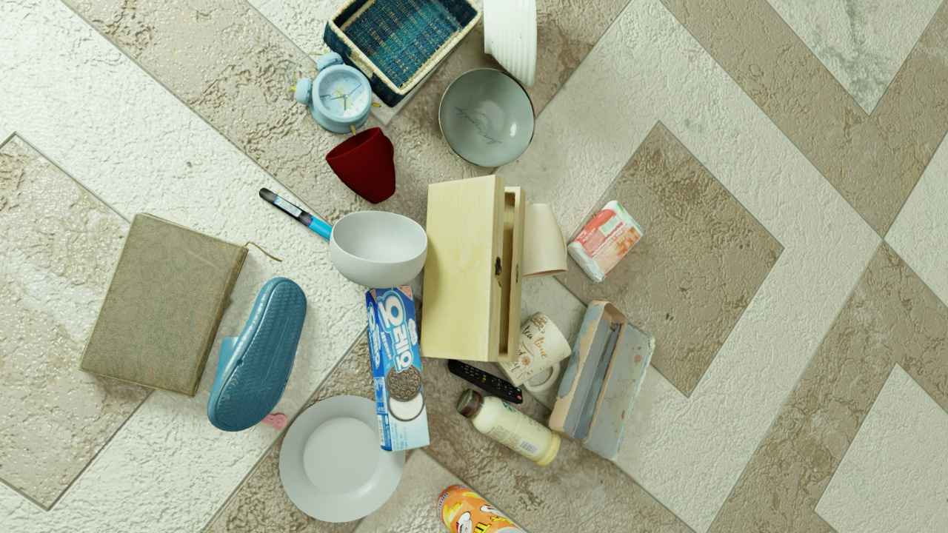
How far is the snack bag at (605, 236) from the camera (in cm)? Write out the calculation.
Edge pixels: (630, 214), (580, 267)
Real size: about 11.6 cm
Size in pixels = sqrt((630 - 580)^2 + (267 - 214)^2) = 73 px
Focal length: about 680 px
Distance = focal length * real size / size in pixels = 680 * 11.6 / 73 = 108.1 cm
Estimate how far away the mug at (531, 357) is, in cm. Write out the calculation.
Edge pixels: (555, 325), (515, 386)
Real size: about 11.1 cm
Size in pixels = sqrt((555 - 515)^2 + (386 - 325)^2) = 73 px
Distance = focal length * real size / size in pixels = 680 * 11.1 / 73 = 103.4 cm
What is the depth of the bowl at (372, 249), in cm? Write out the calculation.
Edge pixels: (328, 247), (427, 247)
Real size: about 13.6 cm
Size in pixels = 427 - 328 = 99 px
Distance = focal length * real size / size in pixels = 680 * 13.6 / 99 = 93.4 cm
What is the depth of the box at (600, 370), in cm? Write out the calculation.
Edge pixels: (623, 314), (578, 442)
Real size: about 20.9 cm
Size in pixels = sqrt((623 - 578)^2 + (442 - 314)^2) = 136 px
Distance = focal length * real size / size in pixels = 680 * 20.9 / 136 = 104.5 cm
